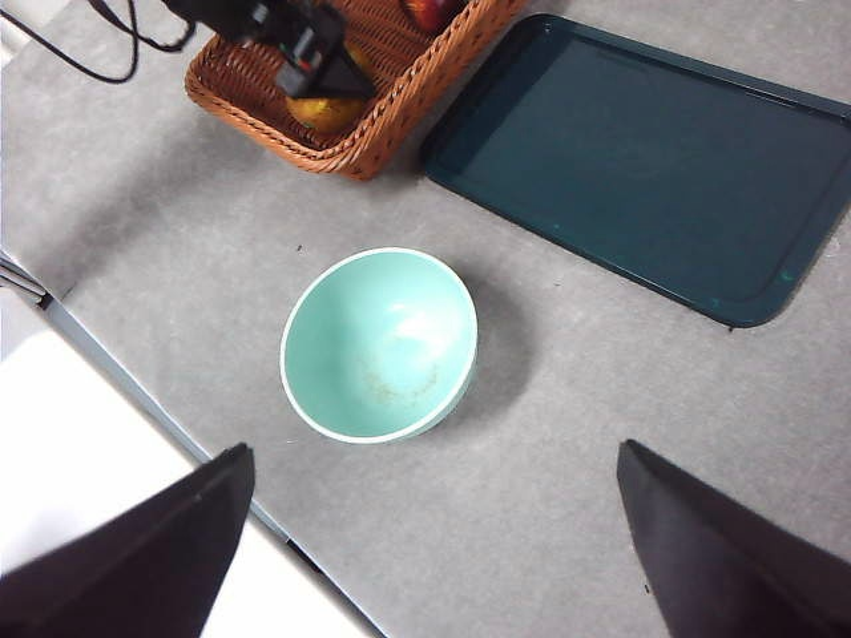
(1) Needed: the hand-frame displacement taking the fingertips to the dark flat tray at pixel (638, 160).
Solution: right 13.5 centimeters, up 2.5 centimeters and forward 30.7 centimeters
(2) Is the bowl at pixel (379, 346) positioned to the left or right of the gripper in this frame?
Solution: left
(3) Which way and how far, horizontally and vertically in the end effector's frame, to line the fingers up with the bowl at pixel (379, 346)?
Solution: left 3.8 centimeters and down 9.0 centimeters
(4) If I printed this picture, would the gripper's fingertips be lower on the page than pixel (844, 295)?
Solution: yes
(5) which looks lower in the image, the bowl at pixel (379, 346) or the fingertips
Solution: the fingertips
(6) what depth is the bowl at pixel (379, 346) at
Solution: 39.9 centimeters
